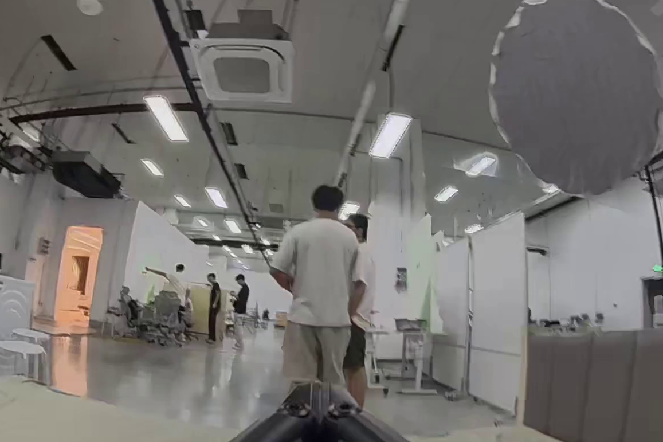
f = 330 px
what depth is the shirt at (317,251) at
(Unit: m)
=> Maybe 2.027 meters.
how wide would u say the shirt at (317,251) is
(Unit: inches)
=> Something like 20.8 inches.
